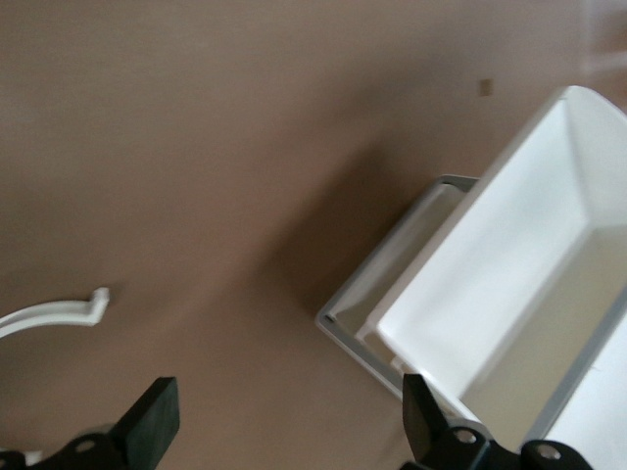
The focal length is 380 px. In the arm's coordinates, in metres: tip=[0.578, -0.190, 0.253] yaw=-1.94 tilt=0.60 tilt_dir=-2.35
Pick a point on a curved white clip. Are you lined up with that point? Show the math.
Curved white clip: at (66, 312)
Spot straight below the gripper: (165, 236)
Offset right in the image ≈ -0.093 m
Offset up in the image ≈ -0.050 m
Image right, in the arm's axes = (cos(yaw), sin(yaw)) = (cos(-1.94), sin(-1.94)) = (-0.361, -0.933)
Image up, in the arm's axes = (-sin(yaw), cos(yaw)) = (0.933, -0.361)
Move = offset right × image right + offset up × image up = -0.093 × (-0.361, -0.933) + (-0.050) × (0.933, -0.361) = (-0.013, 0.105) m
Goal = tip + move = (0.578, -0.190) + (-0.013, 0.105) = (0.565, -0.085) m
Distance to move = √((-0.013)² + 0.105²) = 0.106 m
Lined up (within 0.02 m)? 0.106 ≥ 0.02, so no
